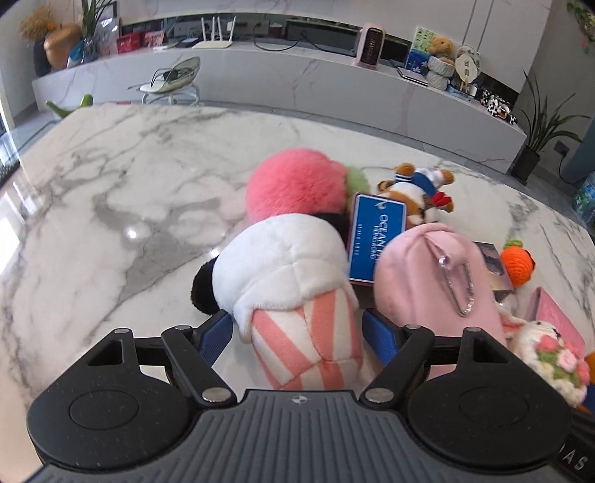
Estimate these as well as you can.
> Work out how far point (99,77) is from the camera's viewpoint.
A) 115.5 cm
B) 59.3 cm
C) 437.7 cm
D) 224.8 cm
A) 115.5 cm
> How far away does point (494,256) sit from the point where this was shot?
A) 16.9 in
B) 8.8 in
B) 8.8 in
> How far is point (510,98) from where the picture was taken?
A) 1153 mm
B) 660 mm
A) 1153 mm
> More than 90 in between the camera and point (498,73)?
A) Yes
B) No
B) No
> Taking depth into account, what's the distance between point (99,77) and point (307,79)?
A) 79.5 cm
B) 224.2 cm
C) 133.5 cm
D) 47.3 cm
C) 133.5 cm
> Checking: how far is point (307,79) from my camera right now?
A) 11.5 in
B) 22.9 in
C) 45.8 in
C) 45.8 in
